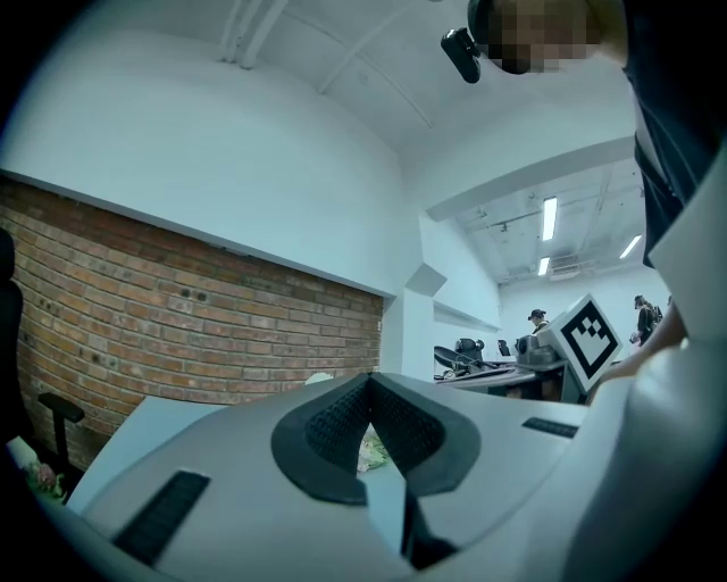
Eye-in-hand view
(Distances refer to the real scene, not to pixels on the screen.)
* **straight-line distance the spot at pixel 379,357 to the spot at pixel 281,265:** 0.865 meters
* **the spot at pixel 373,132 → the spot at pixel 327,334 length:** 2.003 meters
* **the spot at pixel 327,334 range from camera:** 0.924 meters
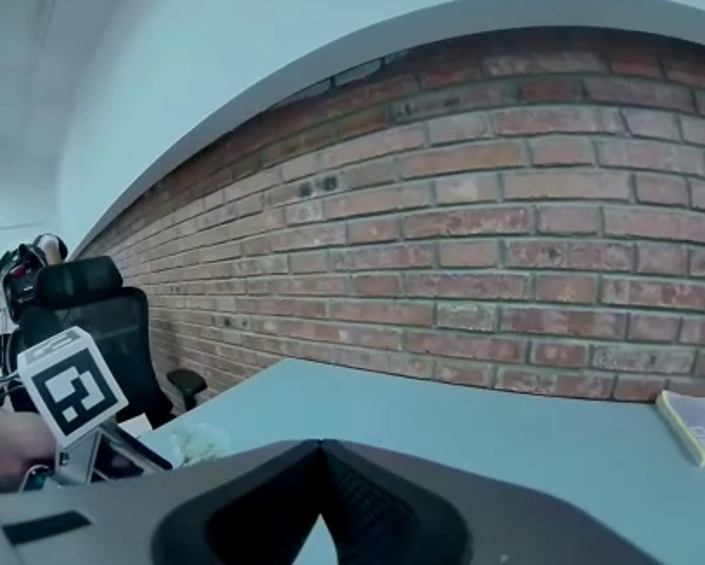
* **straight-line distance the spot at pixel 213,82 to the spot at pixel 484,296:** 0.797 meters
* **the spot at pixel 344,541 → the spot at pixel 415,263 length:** 0.486 meters
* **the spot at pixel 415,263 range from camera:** 0.520 meters
